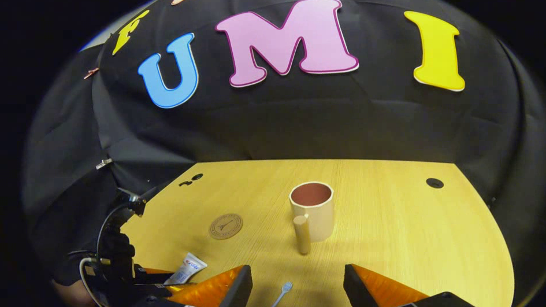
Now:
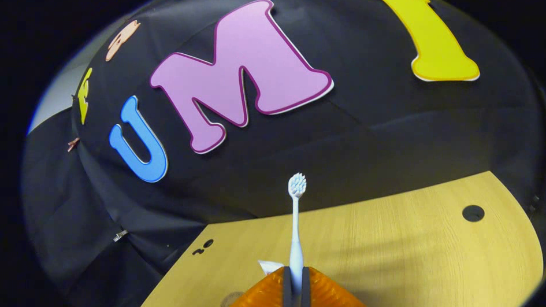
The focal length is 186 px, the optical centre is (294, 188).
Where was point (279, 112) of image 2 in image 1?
[314, 73]
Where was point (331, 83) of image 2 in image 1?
[357, 65]
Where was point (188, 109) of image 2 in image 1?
[242, 52]
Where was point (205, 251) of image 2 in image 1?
[193, 183]
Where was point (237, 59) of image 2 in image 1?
[299, 31]
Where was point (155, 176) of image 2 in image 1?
[174, 102]
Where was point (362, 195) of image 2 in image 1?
[349, 153]
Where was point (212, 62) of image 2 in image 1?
[279, 27]
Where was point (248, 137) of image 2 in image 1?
[281, 83]
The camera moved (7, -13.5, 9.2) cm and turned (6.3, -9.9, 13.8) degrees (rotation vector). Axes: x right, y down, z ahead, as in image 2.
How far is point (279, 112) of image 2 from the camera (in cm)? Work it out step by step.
In image 1: (314, 73)
Lens distortion: too large to triangulate
Depth by eye ≈ 31.5 cm
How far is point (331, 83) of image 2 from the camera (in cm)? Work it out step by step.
In image 1: (357, 65)
Lens distortion: too large to triangulate
Depth by eye ≈ 26.0 cm
